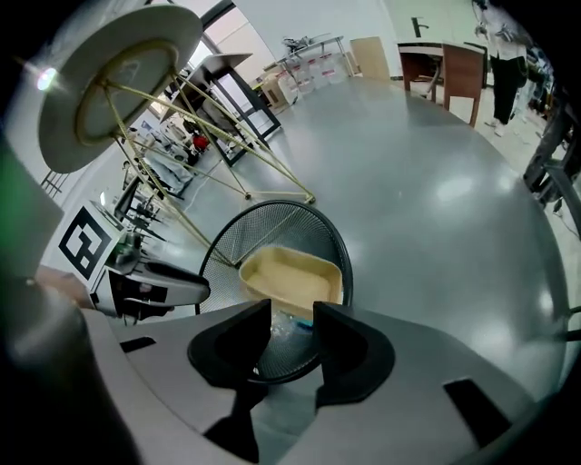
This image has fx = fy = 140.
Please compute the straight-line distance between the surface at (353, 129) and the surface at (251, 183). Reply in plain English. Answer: The real-world distance between the surface at (353, 129) and the surface at (251, 183) is approximately 71.3 centimeters.
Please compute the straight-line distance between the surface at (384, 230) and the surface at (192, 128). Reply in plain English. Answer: The real-world distance between the surface at (384, 230) and the surface at (192, 128) is approximately 444.9 centimeters.
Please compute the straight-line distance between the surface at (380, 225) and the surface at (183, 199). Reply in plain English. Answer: The real-world distance between the surface at (380, 225) and the surface at (183, 199) is approximately 224.7 centimeters.
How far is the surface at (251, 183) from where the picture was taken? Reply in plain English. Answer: Measured from the camera, the surface at (251, 183) is 83.8 centimeters away.
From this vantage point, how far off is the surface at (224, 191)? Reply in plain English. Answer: Measured from the camera, the surface at (224, 191) is 100.1 centimeters away.
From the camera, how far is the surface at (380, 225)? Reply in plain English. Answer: The surface at (380, 225) sits 37.4 centimeters from the camera.
